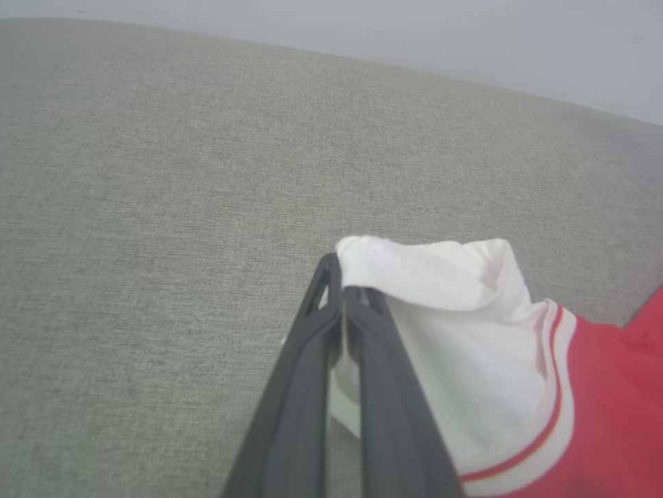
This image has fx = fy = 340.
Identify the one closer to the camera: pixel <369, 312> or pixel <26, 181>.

Pixel <369, 312>

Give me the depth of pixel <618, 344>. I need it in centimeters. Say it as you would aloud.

Nineteen centimetres

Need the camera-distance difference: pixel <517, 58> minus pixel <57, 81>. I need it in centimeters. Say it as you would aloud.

Twenty-seven centimetres

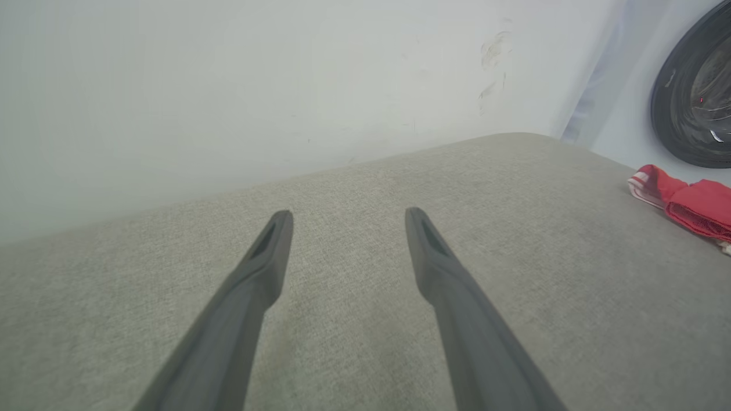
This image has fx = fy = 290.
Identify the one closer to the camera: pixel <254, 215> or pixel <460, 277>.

Pixel <460, 277>

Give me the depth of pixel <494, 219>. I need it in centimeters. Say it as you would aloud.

Twenty-six centimetres

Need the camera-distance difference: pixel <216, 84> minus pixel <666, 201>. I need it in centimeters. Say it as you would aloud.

Seven centimetres

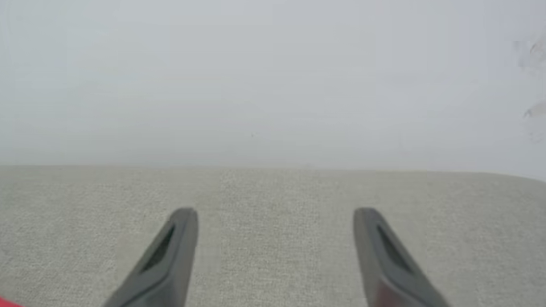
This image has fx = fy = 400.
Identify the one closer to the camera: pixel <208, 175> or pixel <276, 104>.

Pixel <208, 175>

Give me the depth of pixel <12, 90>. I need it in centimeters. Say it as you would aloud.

Sixty-eight centimetres

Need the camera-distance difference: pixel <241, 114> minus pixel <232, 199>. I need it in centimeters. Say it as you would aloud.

Twenty-three centimetres

